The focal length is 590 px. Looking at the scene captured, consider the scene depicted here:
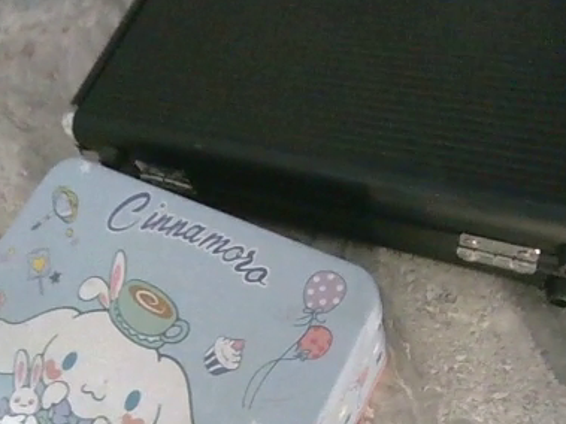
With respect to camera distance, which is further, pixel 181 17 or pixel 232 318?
pixel 181 17

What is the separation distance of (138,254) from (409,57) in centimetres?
15.1

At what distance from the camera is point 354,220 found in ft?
0.899

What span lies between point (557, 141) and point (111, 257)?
188 millimetres

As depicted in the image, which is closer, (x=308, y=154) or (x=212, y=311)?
(x=212, y=311)

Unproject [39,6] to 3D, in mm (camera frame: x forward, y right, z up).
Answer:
(484, -201, 169)

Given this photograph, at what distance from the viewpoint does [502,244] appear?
9.37 inches

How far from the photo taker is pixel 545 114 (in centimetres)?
24.2

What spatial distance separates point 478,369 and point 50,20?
413 mm

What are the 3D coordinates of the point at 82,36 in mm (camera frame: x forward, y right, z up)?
(450, -154, 134)

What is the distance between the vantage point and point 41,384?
0.225 metres

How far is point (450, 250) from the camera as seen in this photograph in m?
0.262

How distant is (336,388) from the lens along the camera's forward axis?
0.198 metres

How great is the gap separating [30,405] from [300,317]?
114 mm

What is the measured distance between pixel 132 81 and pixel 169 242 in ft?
0.372

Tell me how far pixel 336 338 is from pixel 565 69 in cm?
15.0

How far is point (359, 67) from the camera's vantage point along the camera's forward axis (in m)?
0.279

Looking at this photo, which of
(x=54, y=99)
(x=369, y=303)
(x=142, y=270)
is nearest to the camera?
(x=369, y=303)

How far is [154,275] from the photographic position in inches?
9.33

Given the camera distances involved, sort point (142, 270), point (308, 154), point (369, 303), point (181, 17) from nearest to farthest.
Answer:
point (369, 303) → point (142, 270) → point (308, 154) → point (181, 17)

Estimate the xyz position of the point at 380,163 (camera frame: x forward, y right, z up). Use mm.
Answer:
(249, 40, 20)

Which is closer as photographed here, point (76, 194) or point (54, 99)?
point (76, 194)

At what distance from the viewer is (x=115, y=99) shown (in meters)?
0.309
